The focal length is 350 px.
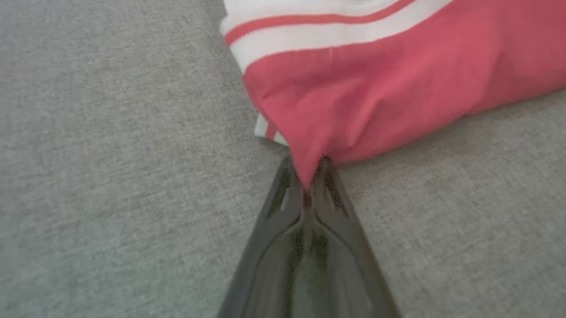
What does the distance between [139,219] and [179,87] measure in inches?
2.00

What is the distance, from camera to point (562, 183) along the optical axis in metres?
0.104

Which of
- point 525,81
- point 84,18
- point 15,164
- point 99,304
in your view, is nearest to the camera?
point 99,304

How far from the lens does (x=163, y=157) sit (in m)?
0.103

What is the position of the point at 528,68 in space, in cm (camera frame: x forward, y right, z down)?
(12.6, 9.7, -3.6)

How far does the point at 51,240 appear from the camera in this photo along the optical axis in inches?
3.43

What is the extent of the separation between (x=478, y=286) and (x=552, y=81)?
0.322 ft

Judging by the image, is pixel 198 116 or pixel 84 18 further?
pixel 84 18

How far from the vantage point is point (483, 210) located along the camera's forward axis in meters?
0.098

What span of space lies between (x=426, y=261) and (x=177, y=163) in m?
0.073

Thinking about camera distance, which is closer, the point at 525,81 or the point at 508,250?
the point at 508,250

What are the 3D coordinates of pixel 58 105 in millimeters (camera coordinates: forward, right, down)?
(115, -73, -18)

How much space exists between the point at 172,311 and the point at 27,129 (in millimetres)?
74

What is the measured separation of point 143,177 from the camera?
99mm

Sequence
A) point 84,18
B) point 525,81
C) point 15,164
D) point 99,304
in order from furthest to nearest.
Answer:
point 84,18 > point 525,81 > point 15,164 > point 99,304

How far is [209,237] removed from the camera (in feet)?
0.294

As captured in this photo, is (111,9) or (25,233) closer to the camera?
(25,233)

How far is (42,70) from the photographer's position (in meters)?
0.126

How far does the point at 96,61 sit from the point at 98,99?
0.90 inches

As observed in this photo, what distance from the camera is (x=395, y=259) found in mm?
88

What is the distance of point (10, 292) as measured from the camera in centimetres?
8.0

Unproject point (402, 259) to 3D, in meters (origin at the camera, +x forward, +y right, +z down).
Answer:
(0.088, 0.031, 0.026)

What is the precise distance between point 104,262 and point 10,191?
0.036 metres
